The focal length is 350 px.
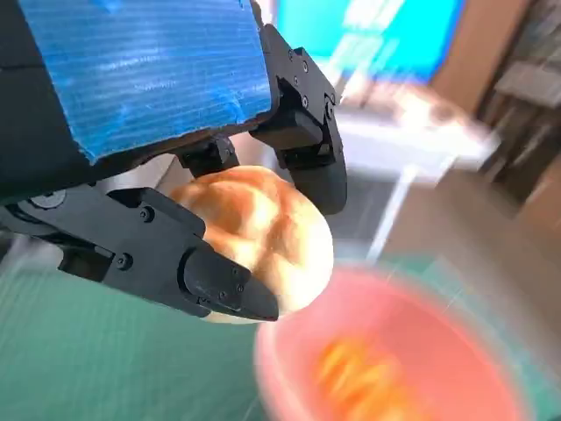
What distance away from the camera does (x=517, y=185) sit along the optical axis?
241.9cm

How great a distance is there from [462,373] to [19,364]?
0.37 meters

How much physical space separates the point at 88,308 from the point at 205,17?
359mm

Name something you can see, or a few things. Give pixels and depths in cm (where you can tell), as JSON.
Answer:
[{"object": "pink round bowl", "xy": [394, 352], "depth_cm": 30.3}, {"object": "orange ridged bread", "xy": [358, 381]}]

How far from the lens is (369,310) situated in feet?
1.05

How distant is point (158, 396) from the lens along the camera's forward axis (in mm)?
287

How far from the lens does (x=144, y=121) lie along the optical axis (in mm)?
59

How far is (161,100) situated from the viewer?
61 millimetres

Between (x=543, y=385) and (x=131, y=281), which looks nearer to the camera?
(x=131, y=281)

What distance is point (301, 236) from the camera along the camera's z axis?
13.6 cm

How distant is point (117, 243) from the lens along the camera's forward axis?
0.07m

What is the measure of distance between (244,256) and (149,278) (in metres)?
0.05

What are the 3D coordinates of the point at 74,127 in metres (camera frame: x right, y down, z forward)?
(-0.031, -0.013, 0.052)

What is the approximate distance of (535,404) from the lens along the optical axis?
0.35 meters

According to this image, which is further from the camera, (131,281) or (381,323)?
(381,323)

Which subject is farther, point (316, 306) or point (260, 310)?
point (316, 306)

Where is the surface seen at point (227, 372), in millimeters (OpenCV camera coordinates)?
(-48, 148, 318)

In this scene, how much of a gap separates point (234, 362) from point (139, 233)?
0.28 metres
